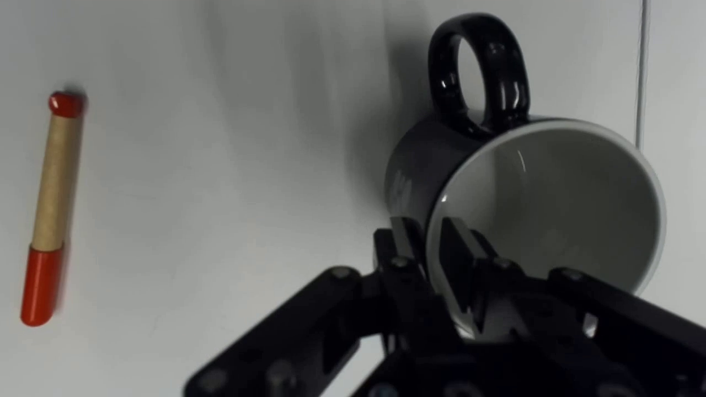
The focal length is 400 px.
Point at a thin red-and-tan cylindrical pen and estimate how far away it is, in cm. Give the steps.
Position in the image: (53, 199)
Edges: (37, 326), (69, 90)
Size in the image = √((69 − 37)² + (326 − 90)²) = 238 px
Real size ≈ 13.6 cm
Depth = focal length × real size ÷ size in the image = 400 × 13.6 ÷ 238 = 22.9 cm
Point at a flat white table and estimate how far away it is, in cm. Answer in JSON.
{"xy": [192, 280], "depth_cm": 24.6}
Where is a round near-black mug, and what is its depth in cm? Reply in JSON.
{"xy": [529, 188], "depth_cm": 22.1}
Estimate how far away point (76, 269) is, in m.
0.239
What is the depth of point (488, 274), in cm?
12.7
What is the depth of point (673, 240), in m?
0.260
